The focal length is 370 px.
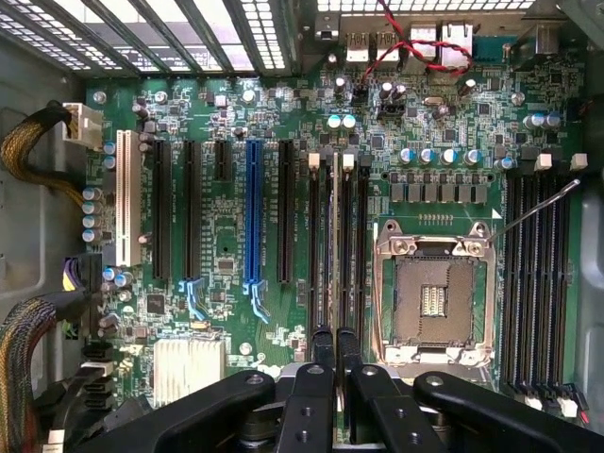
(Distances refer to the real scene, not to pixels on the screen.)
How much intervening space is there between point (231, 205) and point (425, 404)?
17.7 cm

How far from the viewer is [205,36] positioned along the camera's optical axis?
0.19m

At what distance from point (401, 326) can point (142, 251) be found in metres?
0.18

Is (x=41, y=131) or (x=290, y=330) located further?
(x=290, y=330)

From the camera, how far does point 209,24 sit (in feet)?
0.59

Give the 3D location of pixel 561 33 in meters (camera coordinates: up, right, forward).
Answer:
(0.114, 0.150, 0.212)

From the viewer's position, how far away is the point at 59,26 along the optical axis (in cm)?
18.0

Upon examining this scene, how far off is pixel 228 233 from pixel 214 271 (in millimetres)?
27

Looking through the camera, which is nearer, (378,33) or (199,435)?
(199,435)

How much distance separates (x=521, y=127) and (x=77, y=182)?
288 mm

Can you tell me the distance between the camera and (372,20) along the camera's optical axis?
0.20m

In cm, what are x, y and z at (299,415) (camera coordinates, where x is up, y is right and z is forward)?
(-4.1, 0.0, 8.2)

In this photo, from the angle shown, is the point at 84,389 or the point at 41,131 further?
the point at 84,389

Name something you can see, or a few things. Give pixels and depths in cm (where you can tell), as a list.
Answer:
- open CPU socket [434, 296]: 23.6 cm
- ram [334, 236]
- white end clips [314, 161]: 22.3 cm
- motherboard [222, 245]: 24.4 cm

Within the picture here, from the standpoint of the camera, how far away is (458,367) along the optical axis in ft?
0.76

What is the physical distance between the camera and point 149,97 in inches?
9.59

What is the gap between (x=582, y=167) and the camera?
214mm

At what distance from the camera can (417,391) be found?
0.329ft
